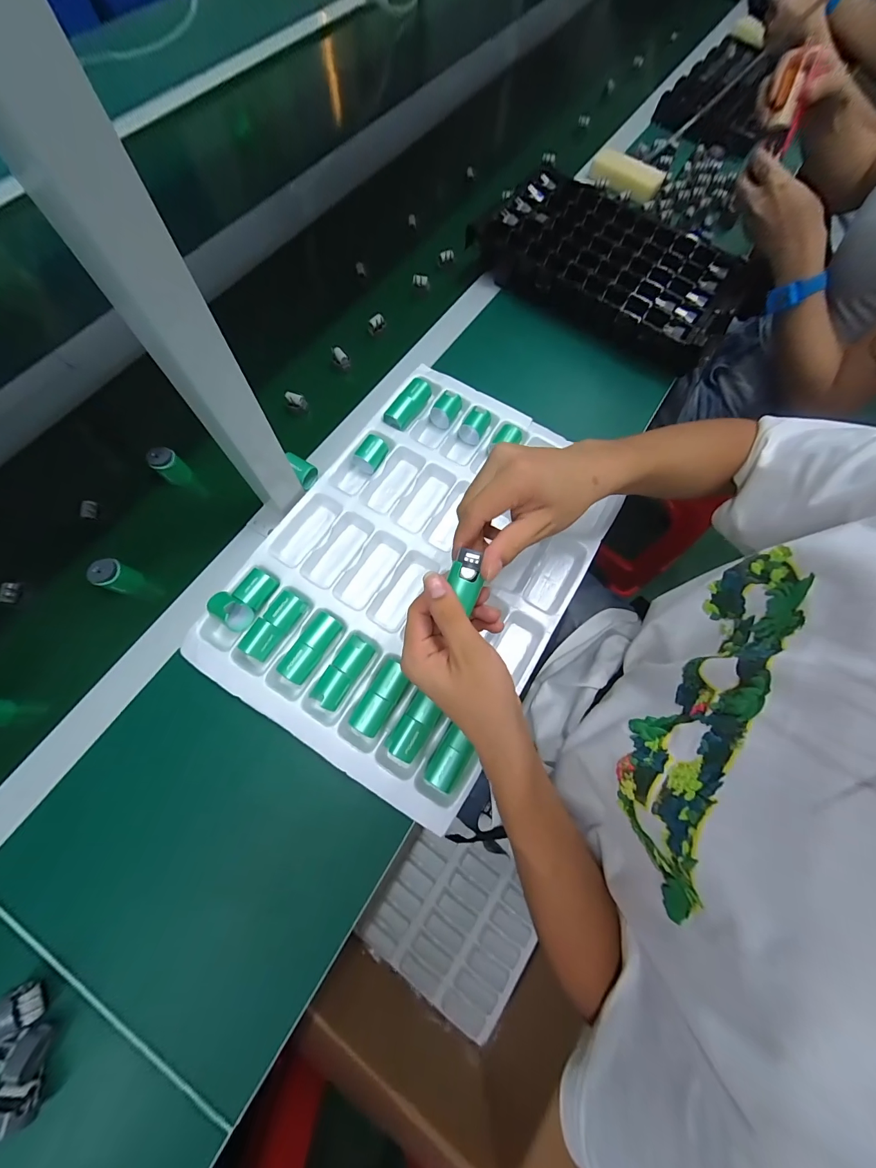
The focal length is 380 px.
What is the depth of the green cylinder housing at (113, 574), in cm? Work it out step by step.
Edge pixels: (87, 567), (146, 586)
Physical size ~ 6.7 cm
Size in pixels = sqrt((146 - 87)**2 + (586 - 567)**2) = 62 px
Distance = focal length * physical size / size in pixels = 380 * 6.7 / 62 = 41.1 cm
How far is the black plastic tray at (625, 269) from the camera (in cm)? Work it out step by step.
Edge pixels: (495, 209), (728, 326)
Physical size ~ 39.0 cm
Size in pixels = sqrt((728 - 495)**2 + (326 - 209)**2) = 261 px
Distance = focal length * physical size / size in pixels = 380 * 39.0 / 261 = 56.8 cm
